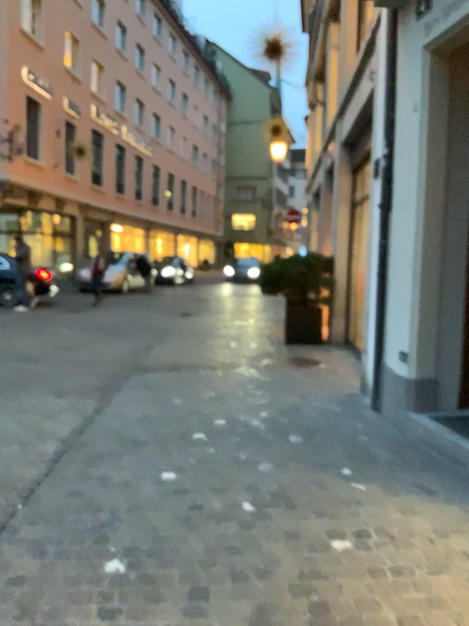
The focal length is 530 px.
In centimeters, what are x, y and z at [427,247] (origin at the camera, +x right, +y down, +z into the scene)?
(142, -43, 385)

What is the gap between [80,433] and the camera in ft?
12.8

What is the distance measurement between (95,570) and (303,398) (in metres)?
2.98

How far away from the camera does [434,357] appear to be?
3969mm

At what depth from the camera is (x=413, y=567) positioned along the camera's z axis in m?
2.20

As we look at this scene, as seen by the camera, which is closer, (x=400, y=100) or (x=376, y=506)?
(x=376, y=506)

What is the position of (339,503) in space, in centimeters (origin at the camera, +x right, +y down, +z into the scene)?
(56, 104, 277)

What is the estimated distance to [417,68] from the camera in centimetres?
379

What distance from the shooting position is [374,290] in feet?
15.2

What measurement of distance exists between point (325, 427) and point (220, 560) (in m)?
1.94

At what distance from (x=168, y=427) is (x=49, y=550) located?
1742 mm

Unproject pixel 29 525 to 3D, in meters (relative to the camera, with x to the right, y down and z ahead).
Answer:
(-0.99, 1.07, 2.56)

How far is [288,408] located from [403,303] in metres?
1.35

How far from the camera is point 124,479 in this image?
3090 mm

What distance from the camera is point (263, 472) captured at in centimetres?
319

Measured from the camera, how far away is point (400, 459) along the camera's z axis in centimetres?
338

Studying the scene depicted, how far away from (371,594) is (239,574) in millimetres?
523

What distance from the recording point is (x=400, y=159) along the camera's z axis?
13.2 ft

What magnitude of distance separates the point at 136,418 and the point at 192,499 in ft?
5.14
